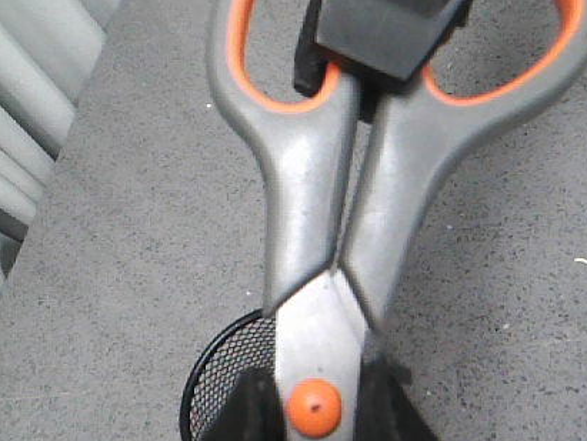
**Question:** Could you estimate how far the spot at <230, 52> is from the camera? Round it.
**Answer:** About 14 cm.

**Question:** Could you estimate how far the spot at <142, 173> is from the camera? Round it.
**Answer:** About 61 cm.

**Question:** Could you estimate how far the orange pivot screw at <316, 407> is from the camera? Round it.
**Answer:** About 11 cm.

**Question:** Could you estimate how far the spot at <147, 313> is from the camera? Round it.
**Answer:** About 51 cm.

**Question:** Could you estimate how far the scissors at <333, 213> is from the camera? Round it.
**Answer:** About 13 cm.

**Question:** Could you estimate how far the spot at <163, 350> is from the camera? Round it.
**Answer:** About 48 cm.

